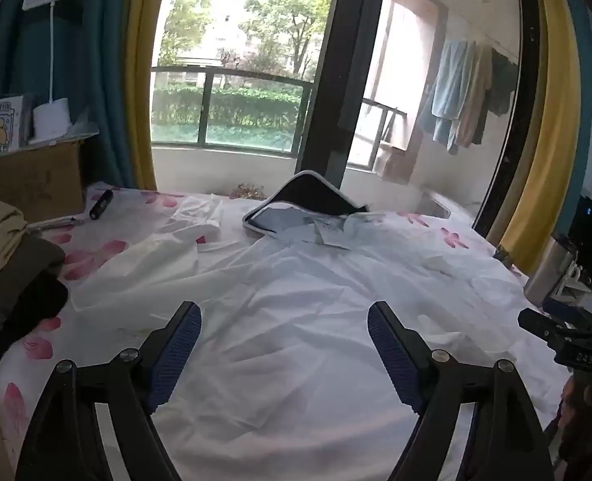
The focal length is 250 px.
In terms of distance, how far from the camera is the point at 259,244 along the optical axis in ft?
1.17

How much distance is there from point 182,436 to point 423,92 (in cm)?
232.8

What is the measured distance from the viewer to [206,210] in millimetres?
437

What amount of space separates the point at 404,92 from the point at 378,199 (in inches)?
40.44

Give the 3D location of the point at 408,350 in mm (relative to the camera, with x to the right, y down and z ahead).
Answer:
(40, 39, 77)

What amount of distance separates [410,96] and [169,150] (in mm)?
2019

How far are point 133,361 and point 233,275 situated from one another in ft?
0.77

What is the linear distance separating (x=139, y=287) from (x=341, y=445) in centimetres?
24.6

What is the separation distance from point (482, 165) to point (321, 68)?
193.8 centimetres

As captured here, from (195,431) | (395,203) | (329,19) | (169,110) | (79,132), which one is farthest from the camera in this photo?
(395,203)

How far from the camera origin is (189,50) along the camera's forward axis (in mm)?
1280

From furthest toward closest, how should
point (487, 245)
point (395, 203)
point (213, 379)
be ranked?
point (395, 203)
point (487, 245)
point (213, 379)

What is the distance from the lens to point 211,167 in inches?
68.96

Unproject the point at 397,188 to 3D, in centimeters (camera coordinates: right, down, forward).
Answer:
(93.2, -47.0, 215.3)

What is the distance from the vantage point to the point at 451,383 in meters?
0.06

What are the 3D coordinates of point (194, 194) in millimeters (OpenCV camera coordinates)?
(-205, -93, 482)

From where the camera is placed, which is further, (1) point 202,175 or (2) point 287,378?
(1) point 202,175

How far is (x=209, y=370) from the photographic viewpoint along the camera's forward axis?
192 millimetres

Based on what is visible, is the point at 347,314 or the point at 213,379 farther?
the point at 347,314

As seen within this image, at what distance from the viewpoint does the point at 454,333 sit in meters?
0.24

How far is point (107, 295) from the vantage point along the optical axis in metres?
0.20

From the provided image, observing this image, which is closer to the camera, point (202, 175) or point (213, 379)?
point (213, 379)

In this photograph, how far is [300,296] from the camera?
0.30 meters
